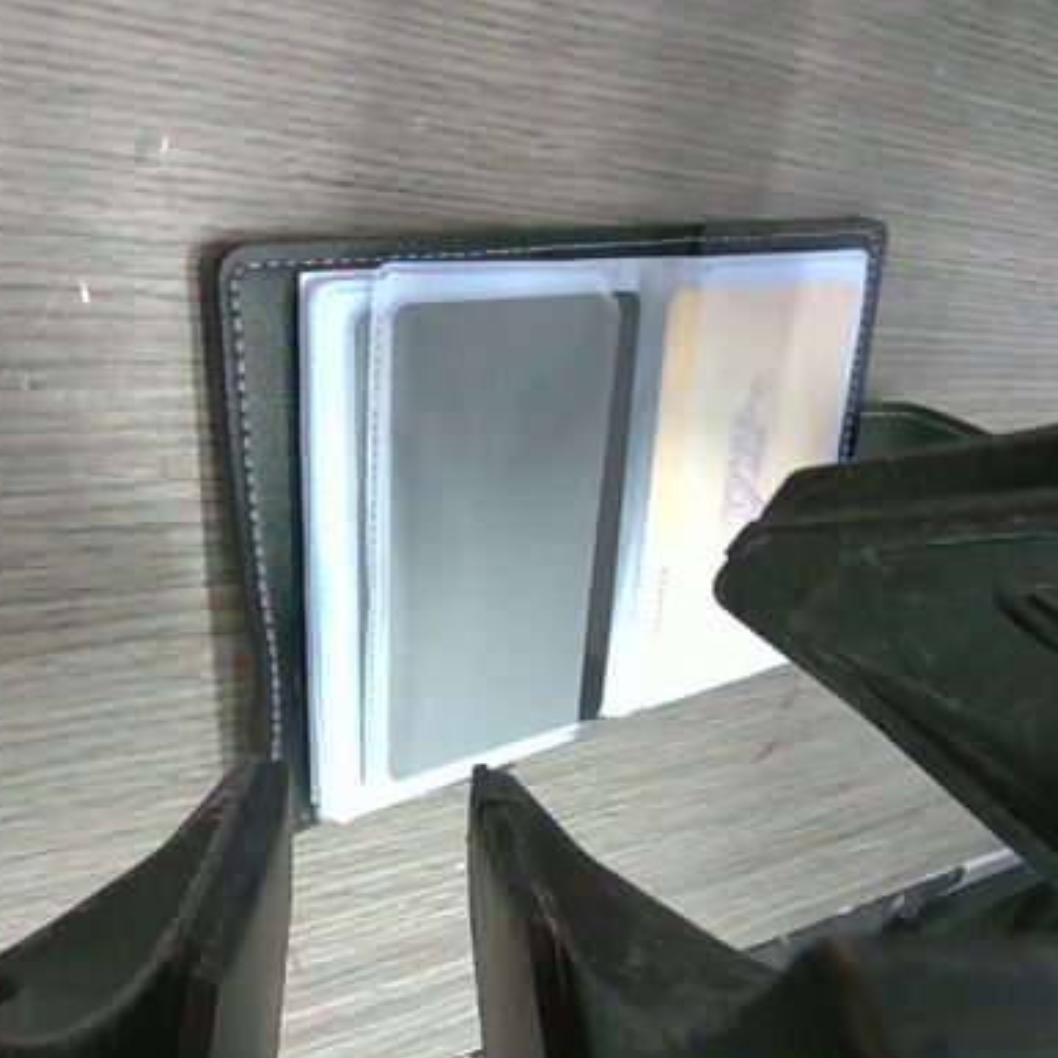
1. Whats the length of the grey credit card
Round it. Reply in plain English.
around 8 cm
